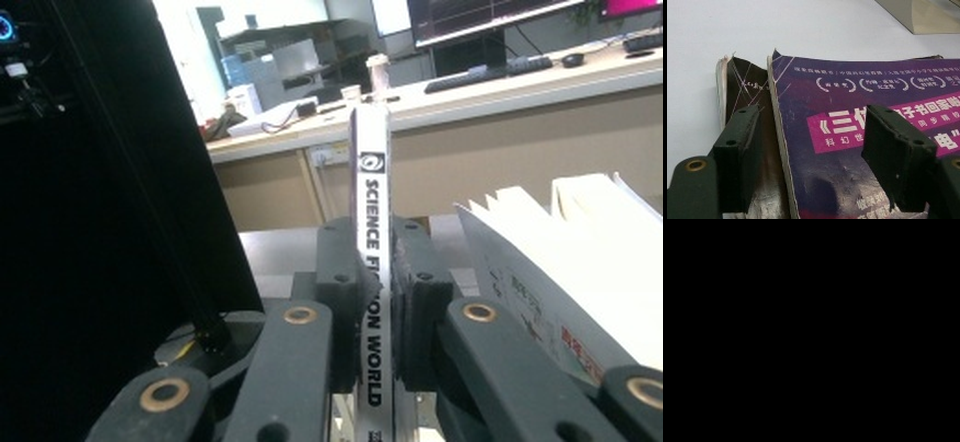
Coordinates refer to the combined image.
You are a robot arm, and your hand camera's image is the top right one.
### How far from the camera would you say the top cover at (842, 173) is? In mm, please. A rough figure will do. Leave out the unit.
123

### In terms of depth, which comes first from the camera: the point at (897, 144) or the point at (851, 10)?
point at (897, 144)

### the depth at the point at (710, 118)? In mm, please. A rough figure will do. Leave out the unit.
152

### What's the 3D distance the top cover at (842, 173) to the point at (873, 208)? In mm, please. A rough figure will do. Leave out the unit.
21

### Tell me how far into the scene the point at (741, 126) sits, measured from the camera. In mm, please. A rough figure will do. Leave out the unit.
79

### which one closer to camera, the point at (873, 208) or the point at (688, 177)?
point at (688, 177)

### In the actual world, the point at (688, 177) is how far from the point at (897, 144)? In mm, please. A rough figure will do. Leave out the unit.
62

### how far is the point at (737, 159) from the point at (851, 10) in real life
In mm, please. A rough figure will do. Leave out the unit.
282

